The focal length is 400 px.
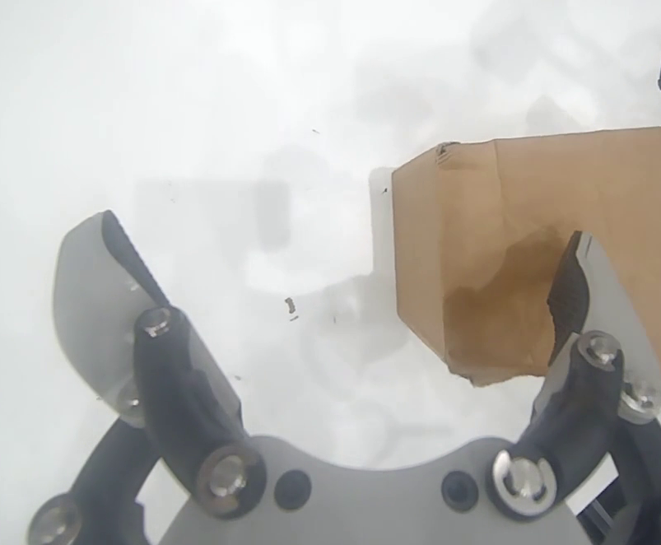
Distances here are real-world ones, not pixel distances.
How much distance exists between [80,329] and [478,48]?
0.220 meters

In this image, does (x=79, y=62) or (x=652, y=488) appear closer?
(x=652, y=488)

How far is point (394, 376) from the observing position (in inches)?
8.61

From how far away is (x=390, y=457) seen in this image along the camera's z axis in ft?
0.736

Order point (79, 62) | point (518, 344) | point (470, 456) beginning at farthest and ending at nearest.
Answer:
point (79, 62) > point (518, 344) > point (470, 456)

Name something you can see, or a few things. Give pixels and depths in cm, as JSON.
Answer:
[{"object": "carton", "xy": [551, 210], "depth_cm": 11.9}]

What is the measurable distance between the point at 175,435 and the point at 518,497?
0.055 metres

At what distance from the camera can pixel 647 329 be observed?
114mm

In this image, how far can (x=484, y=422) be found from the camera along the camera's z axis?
226mm

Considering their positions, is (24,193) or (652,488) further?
(24,193)

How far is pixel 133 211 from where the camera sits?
0.200 m

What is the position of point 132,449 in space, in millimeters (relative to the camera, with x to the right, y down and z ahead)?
(-39, 35, 87)

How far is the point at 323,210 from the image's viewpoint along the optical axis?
205 millimetres

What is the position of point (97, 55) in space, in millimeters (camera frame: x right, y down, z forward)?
(-114, -105, 189)

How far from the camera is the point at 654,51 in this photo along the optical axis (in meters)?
0.201

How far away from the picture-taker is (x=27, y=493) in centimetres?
21.5

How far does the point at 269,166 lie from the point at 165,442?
0.152 meters

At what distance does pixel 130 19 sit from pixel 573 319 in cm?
23.0
